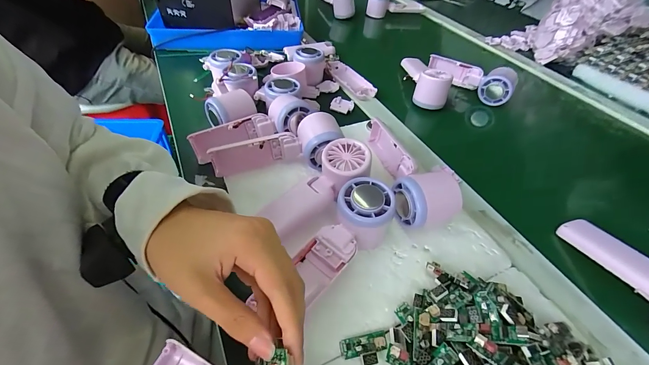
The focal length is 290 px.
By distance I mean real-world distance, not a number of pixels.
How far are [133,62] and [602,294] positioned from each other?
1098mm

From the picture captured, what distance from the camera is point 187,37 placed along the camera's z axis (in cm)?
58.5

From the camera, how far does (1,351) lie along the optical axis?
0.560 ft

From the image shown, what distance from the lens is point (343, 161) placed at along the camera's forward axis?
32.1 cm

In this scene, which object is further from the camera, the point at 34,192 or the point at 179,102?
the point at 179,102

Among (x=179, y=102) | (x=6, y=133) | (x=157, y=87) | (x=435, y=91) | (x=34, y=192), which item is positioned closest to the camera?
(x=6, y=133)

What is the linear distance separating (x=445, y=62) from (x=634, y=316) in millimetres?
459

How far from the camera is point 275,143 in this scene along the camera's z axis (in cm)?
35.7

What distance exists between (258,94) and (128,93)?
2.109 ft

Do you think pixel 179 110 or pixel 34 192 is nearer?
pixel 34 192

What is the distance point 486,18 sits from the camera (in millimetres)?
1058

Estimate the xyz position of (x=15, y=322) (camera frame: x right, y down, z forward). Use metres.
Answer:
(-0.193, 0.087, 0.181)

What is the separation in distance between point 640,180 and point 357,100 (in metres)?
0.508

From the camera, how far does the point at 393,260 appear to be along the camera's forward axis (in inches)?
11.81

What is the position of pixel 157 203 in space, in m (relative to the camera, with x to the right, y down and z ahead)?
(-0.122, 0.015, 0.213)

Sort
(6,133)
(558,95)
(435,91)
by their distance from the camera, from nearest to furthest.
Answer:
(6,133), (435,91), (558,95)

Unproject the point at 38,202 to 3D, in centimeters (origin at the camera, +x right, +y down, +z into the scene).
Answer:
(-20.1, 1.4, 20.4)

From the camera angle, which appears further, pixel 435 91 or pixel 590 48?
pixel 590 48

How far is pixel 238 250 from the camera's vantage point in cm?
19.1

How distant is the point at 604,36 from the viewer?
596 millimetres

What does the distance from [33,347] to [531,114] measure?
3.092 ft

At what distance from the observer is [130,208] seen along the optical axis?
21.6 centimetres

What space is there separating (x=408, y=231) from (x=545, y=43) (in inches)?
24.93
